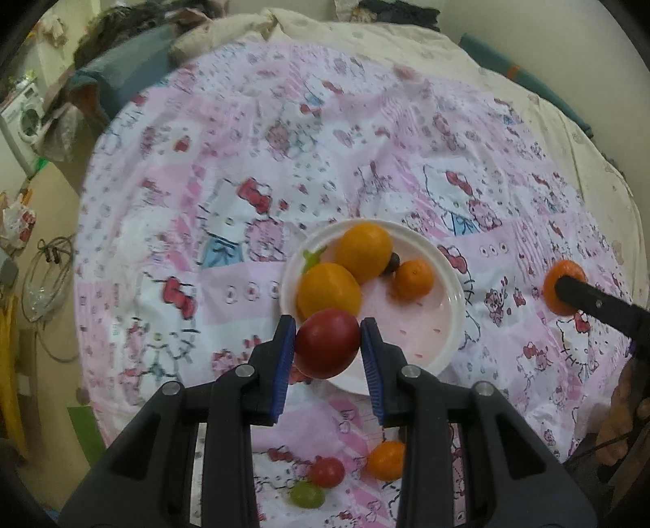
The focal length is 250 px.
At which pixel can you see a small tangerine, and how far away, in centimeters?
(413,280), 25.4 centimeters

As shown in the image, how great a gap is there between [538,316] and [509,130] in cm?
56.4

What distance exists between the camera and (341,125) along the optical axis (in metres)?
0.386

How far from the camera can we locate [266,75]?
405 mm

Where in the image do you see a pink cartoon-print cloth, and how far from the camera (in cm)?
(244, 183), 30.6 cm

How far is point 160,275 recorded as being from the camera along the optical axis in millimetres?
219

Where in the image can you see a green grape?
(307, 494)

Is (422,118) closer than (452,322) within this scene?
No

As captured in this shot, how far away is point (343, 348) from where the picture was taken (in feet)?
0.370

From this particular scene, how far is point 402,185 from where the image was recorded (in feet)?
1.145

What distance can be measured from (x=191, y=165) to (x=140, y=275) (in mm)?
178

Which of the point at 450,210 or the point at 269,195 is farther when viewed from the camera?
the point at 450,210

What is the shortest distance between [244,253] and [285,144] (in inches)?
8.06

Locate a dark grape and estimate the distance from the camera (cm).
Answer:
(392, 262), 27.5 cm

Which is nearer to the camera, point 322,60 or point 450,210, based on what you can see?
point 450,210

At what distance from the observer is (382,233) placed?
0.817 ft

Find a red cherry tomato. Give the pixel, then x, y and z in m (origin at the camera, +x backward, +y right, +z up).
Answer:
(326,471), at (-0.163, 0.000, -0.186)

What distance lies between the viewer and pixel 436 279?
0.277 meters

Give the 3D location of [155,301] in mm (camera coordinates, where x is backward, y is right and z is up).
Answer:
(-204, -169, -41)

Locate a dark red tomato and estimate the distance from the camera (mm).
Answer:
(327, 342), 112 mm

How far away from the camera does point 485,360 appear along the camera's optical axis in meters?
0.233

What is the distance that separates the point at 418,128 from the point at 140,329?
0.534m

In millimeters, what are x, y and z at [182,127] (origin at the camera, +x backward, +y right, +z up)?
(-308, -229, 212)
